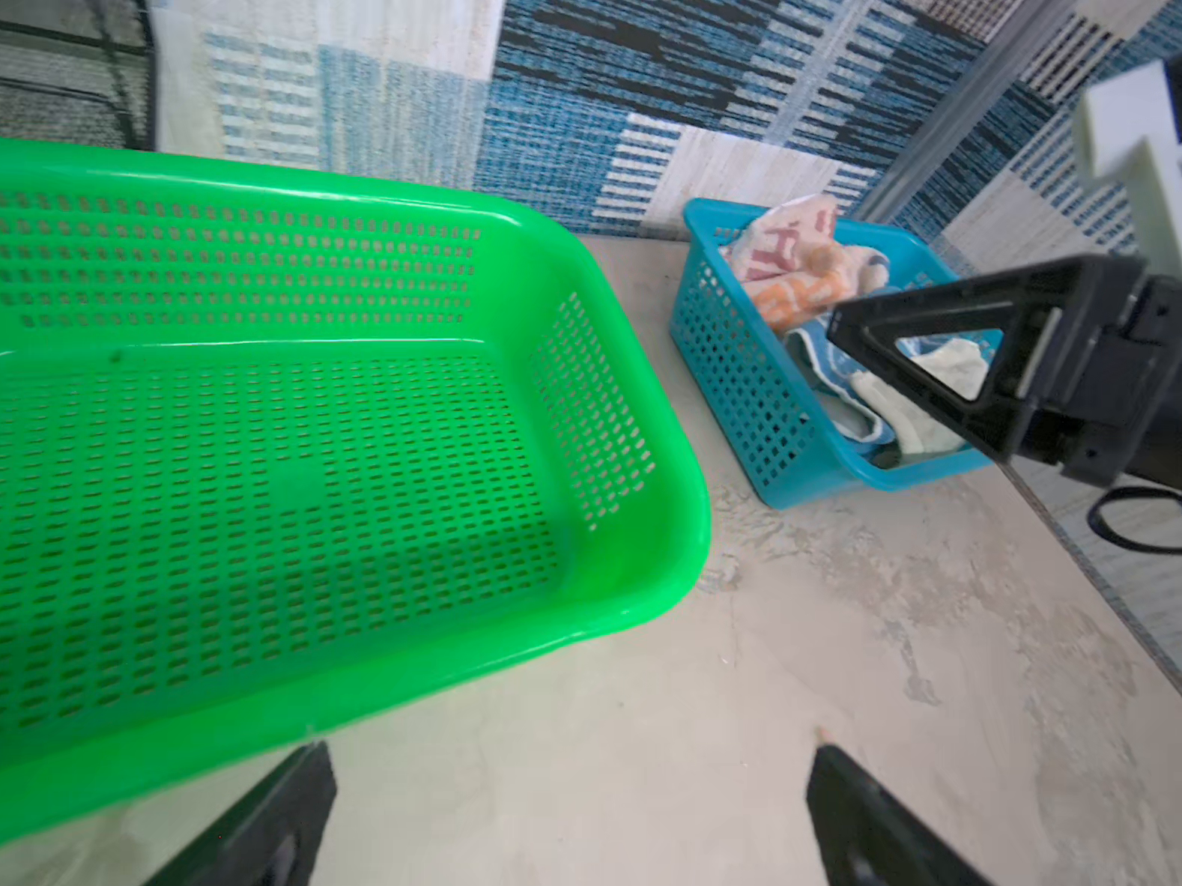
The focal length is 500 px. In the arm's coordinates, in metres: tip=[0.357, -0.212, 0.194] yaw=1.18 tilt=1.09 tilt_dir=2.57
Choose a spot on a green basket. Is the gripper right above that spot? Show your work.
Green basket: at (287, 460)
Where the gripper would land: (439, 772)
Gap right in the image ≈ -0.104 m
Gap up in the image ≈ 0.142 m
Image right, in the arm's axes = (cos(yaw), sin(yaw)) = (cos(1.18), sin(1.18)) = (0.381, 0.925)
Image up, in the arm's axes = (-sin(yaw), cos(yaw)) = (-0.925, 0.381)
Move = gap right × image right + gap up × image up = -0.104 × (0.381, 0.925) + 0.142 × (-0.925, 0.381) = (-0.171, -0.042) m
Goal = tip + move = (0.357, -0.212) + (-0.171, -0.042) = (0.186, -0.254) m
Distance to move = √((-0.171)² + (-0.042)²) = 0.176 m
Lined up (within 0.02 m)? 0.176 ≥ 0.02, so no
